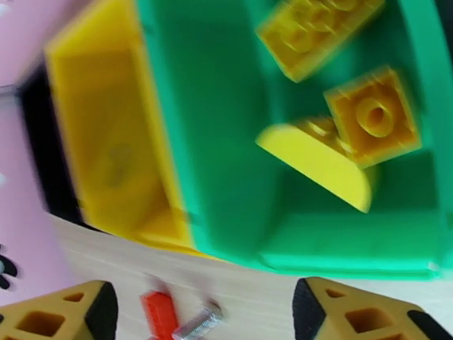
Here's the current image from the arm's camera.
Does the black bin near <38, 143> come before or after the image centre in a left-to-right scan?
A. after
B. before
B

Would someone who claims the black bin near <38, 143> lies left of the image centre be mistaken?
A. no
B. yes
A

